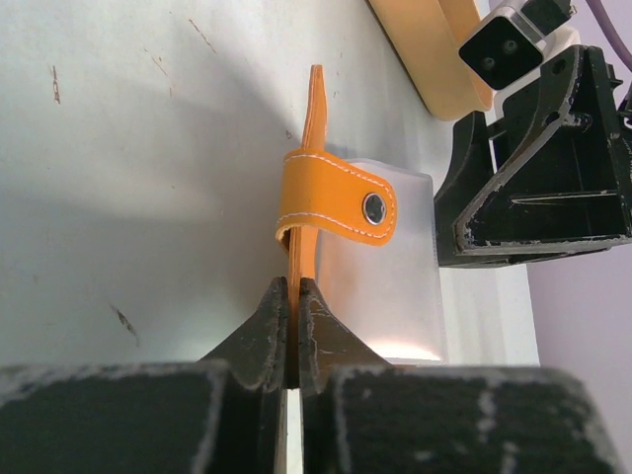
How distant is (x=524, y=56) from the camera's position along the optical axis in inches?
10.41

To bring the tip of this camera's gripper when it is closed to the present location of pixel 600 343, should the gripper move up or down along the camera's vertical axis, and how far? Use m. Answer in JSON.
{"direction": "down", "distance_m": 0.134}

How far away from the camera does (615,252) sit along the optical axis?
61.0cm

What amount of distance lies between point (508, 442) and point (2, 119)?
0.420 ft

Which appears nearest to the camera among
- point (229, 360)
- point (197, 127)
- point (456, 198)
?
point (229, 360)

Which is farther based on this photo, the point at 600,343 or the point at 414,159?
the point at 600,343

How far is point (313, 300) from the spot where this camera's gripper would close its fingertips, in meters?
0.03

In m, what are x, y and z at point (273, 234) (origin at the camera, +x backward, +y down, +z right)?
(-0.184, -0.001, -0.019)

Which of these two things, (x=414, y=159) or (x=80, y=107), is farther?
(x=414, y=159)

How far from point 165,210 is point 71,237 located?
33 mm

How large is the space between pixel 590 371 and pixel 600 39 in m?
0.48

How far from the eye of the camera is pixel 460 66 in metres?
0.31

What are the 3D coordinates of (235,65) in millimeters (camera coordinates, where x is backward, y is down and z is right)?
(-179, -73, -34)

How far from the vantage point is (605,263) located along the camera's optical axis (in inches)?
24.29

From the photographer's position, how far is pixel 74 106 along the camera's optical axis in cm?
12.1

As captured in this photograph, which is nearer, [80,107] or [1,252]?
[1,252]

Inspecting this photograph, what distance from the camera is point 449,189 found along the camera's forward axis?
0.821 ft

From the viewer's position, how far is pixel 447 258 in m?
0.24

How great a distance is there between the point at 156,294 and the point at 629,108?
0.955 ft

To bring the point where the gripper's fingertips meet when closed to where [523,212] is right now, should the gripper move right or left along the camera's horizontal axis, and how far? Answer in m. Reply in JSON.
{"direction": "right", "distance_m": 0.102}

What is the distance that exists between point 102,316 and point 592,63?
9.49 inches

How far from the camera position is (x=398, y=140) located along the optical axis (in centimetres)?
30.7

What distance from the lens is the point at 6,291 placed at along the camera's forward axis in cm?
10.0

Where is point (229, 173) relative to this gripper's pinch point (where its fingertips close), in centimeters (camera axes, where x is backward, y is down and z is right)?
(-1.8, -4.4, -2.7)

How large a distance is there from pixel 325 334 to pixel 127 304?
6.7 cm

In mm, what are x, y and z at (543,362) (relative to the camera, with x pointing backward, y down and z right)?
(-660, 193, 349)

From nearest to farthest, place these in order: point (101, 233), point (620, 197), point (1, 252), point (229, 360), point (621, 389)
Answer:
point (229, 360)
point (1, 252)
point (101, 233)
point (620, 197)
point (621, 389)
